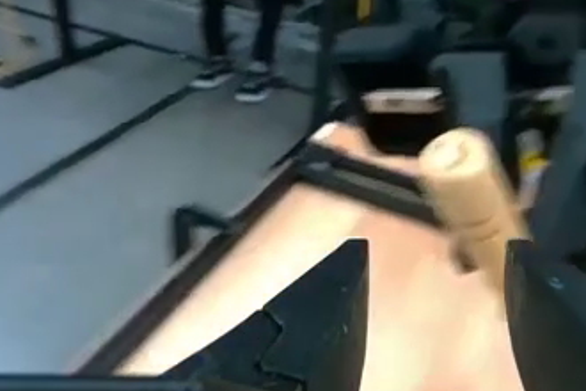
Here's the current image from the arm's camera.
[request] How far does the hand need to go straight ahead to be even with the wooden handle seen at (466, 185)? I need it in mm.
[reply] 31 mm
